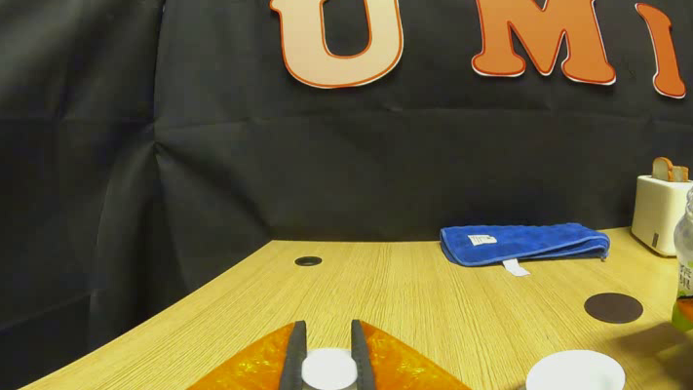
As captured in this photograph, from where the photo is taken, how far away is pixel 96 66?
1.374 ft

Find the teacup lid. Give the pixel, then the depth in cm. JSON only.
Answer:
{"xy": [328, 387], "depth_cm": 9.3}

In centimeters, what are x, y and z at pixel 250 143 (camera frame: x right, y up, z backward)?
(-22.6, 13.7, -69.8)

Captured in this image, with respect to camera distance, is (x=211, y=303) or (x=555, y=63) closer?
(x=211, y=303)

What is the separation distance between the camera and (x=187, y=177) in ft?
2.250

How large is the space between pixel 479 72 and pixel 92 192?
2.706 feet

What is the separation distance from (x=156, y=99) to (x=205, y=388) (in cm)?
75.1

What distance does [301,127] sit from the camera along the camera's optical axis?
2.215 feet

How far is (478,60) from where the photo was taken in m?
0.566

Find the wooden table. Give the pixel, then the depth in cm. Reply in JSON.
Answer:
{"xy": [442, 304], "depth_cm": 42.0}

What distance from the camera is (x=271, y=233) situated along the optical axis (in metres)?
0.764

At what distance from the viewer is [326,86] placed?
2.112ft

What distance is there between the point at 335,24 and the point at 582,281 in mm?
757

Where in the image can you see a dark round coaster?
(613,308)

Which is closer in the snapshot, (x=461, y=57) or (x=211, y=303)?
(x=211, y=303)

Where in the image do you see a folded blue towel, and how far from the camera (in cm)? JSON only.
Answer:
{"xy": [524, 242], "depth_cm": 56.4}

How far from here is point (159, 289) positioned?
62.1 cm

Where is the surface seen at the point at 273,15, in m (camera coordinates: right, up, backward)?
(-0.166, 0.488, -0.614)

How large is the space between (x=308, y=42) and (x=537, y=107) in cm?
53.2

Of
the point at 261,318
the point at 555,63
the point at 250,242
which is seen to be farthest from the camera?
the point at 250,242

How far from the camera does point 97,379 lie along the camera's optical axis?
0.615ft
